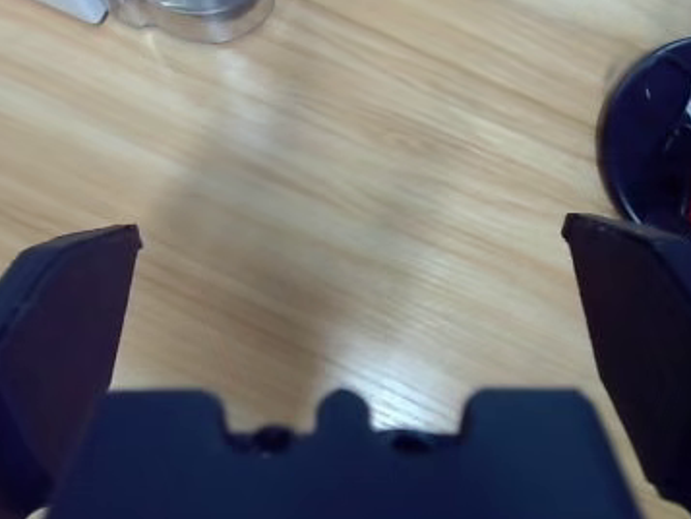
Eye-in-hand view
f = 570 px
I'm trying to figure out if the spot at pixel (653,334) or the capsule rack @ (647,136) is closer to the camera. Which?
the spot at pixel (653,334)
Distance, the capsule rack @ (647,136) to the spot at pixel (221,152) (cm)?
around 19.3 centimetres
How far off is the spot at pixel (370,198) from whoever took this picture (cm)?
around 26.3 centimetres
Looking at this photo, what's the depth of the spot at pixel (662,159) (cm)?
around 26.1 centimetres
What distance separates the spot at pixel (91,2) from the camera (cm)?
around 24.5 centimetres
